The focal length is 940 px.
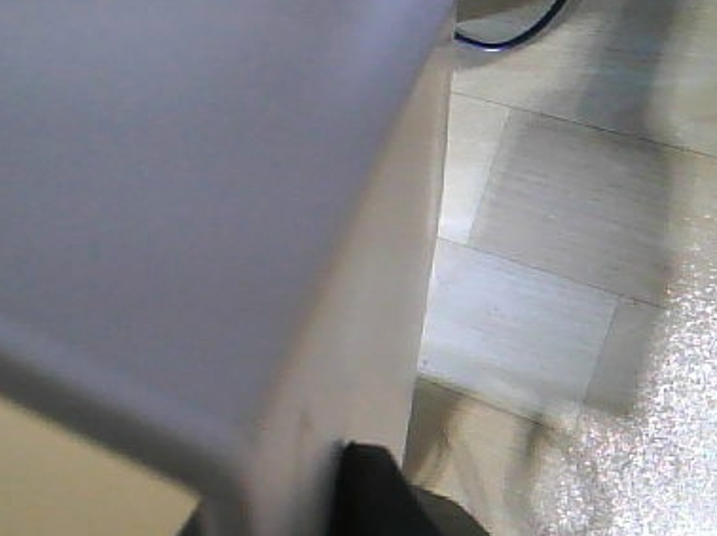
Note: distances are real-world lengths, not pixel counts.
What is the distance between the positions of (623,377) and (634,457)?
0.213 feet

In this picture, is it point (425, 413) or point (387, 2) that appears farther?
point (425, 413)

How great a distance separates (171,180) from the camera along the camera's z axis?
11.8cm

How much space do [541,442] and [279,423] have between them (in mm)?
754

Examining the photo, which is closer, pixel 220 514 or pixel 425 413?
pixel 220 514

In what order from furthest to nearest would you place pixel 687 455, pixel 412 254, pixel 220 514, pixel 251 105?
pixel 687 455
pixel 412 254
pixel 251 105
pixel 220 514

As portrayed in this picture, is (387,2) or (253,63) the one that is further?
(387,2)

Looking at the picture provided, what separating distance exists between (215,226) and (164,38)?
0.259 ft

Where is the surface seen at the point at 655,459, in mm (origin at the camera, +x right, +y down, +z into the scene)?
(239, 155, 780)

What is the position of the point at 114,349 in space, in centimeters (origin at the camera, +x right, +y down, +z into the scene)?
(-2.1, 0.7, 8.1)

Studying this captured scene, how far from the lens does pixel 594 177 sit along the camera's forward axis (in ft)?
2.641

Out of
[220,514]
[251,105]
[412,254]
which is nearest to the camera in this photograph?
[220,514]

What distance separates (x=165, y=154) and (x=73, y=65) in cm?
3.9

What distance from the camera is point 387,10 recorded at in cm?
21.9

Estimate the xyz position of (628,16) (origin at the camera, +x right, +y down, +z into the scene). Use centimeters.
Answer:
(22.3, -20.9, 80.2)

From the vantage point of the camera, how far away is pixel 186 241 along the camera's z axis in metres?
0.103

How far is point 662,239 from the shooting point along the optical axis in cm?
78.6

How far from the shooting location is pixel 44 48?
0.157 meters

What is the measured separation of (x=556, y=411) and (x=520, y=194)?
18.8 centimetres

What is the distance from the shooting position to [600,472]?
792 millimetres

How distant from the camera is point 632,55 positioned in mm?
800

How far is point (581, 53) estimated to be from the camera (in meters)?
0.813

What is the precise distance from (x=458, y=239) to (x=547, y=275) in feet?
0.272
